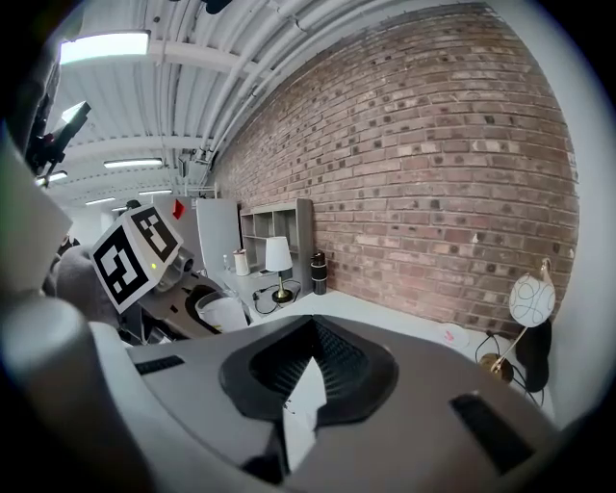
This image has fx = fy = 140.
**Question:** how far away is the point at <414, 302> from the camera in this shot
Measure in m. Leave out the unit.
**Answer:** 0.572

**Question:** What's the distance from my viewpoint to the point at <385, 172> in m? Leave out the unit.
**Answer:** 0.574

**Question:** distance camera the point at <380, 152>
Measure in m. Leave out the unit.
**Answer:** 0.565

